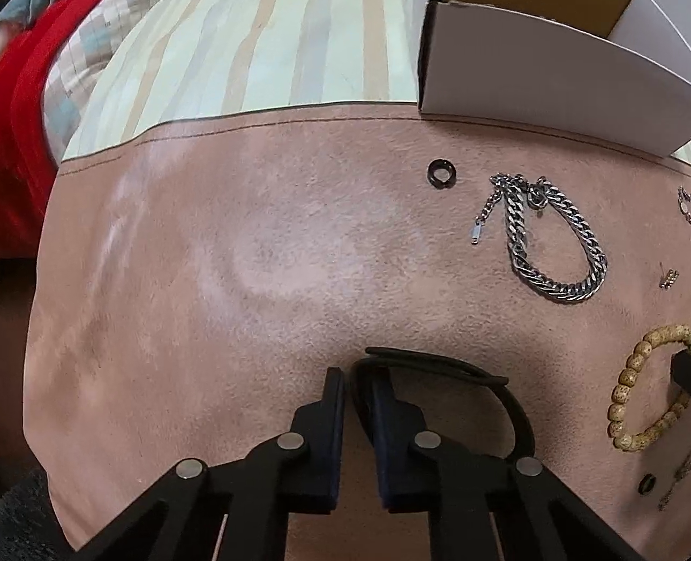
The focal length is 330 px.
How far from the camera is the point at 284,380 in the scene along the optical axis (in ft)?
0.418

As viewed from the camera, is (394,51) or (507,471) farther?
(394,51)

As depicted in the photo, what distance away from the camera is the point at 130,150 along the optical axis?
0.160 meters

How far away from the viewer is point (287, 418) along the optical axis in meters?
0.124

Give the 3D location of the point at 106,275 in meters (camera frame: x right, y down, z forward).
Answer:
(-0.131, -0.004, 0.145)

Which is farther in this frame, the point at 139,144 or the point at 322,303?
the point at 139,144

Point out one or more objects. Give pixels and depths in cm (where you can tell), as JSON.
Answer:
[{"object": "pink suede mat", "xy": [246, 260], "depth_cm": 13.8}, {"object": "black band bracelet", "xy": [460, 375]}]

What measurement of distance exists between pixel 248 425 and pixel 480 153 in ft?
0.527

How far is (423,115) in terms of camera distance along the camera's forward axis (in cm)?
14.4

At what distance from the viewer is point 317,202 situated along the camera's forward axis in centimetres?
14.0

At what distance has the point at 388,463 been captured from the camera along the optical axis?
72mm

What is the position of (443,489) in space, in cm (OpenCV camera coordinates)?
(2.1, 4.6, 5.9)

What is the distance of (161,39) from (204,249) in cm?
20.9

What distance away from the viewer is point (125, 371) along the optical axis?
0.442 ft

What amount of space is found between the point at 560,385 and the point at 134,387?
199 mm

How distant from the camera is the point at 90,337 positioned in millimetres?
140

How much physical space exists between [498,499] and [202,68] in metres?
0.256

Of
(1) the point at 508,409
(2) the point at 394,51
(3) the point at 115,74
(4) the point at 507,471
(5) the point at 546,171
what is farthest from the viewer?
(3) the point at 115,74
